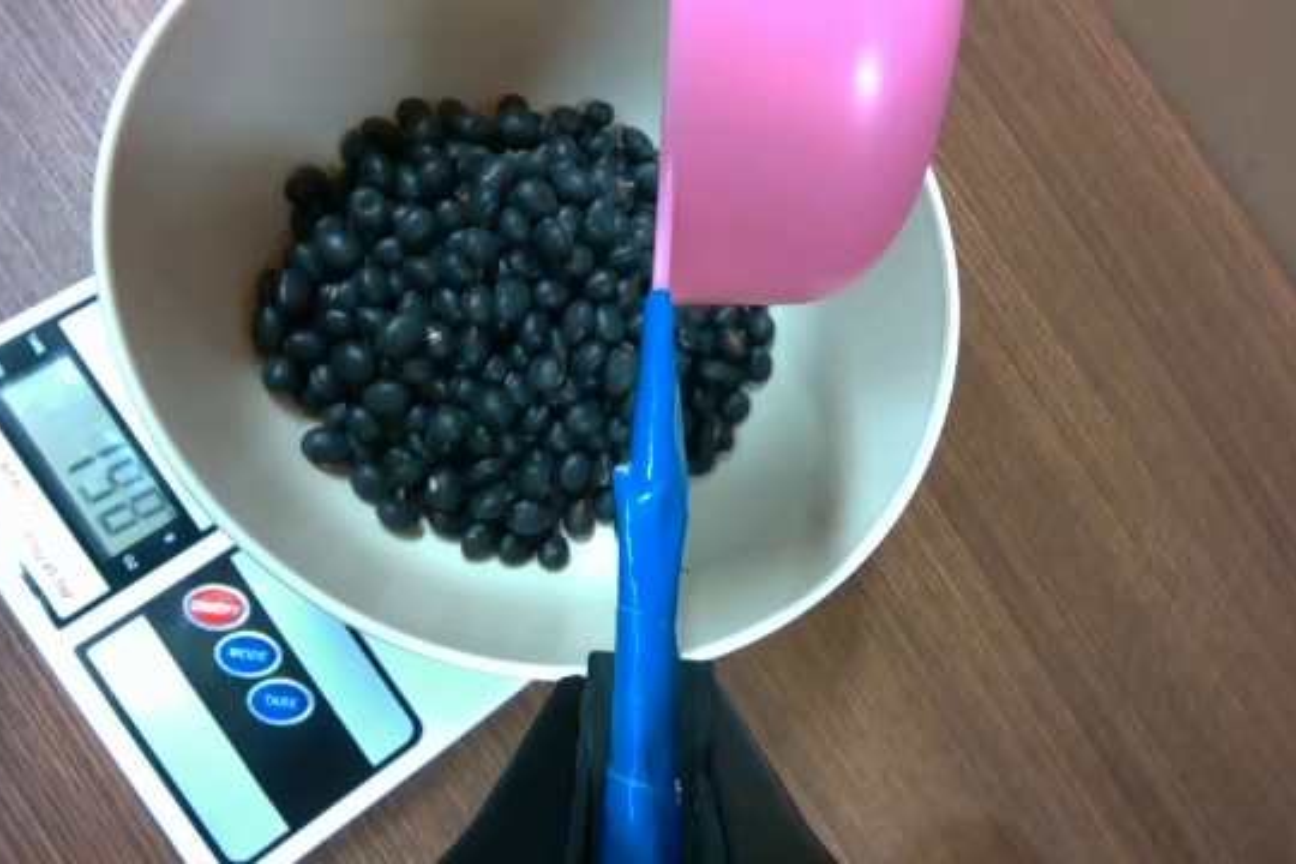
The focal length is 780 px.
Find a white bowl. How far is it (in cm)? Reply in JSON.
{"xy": [255, 75], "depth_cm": 16.4}
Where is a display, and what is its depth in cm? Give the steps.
Pixel: (73, 435)
Opposite edges: (31, 373), (142, 538)
Apparent size = sqrt((142 - 31)**2 + (538 - 373)**2) = 199 px
Actual size ~ 5.0 cm
Distance = focal length * actual size / apparent size = 780 * 5.0 / 199 = 19.6 cm
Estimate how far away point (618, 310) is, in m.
0.193
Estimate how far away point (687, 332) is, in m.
0.207
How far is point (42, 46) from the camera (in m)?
0.227
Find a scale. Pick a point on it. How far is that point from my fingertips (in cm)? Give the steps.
Where the fingertips would meet: pixel (643, 716), depth ~ 9.5 cm
Scale: pixel (265, 716), depth ~ 19.1 cm
Ahead = object depth - fingertip depth = 19.1 - 9.5 = 9.6 cm
Right of the fingertips ~ -9.4 cm
Down from the fingertips ~ 3.6 cm
Distance = sqrt(ahead**2 + right**2 + down**2) = sqrt(9.6**2 + (-9.4)**2 + 3.6**2) = 13.9 cm
